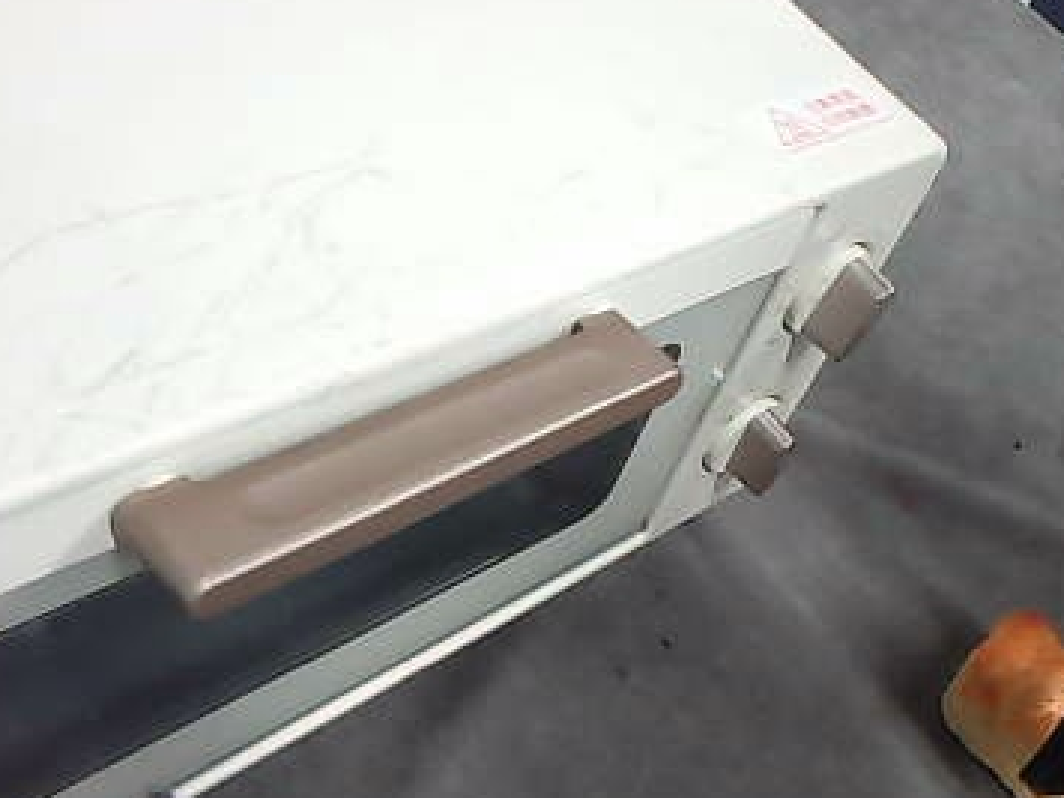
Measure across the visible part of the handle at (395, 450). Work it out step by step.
Actual size ≈ 2.5 cm
Edges: (380, 413), (422, 519)
Apparent size = sqrt((422 - 380)^2 + (519 - 413)^2) = 114 px
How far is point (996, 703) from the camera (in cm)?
52.5
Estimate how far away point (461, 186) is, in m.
0.330
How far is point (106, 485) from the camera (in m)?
0.255
